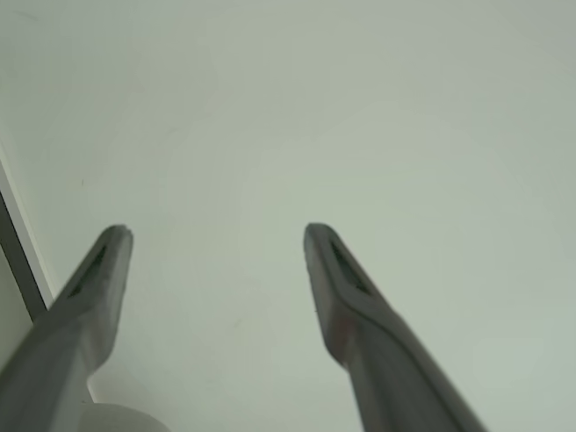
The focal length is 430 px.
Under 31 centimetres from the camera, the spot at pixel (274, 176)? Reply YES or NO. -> NO
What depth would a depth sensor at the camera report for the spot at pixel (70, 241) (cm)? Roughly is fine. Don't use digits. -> seventy-six centimetres
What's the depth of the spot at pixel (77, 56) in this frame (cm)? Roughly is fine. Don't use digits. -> sixty-one centimetres
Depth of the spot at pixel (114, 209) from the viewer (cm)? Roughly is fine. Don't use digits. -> seventy-four centimetres
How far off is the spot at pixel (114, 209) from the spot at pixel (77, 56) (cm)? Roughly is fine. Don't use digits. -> twenty-seven centimetres
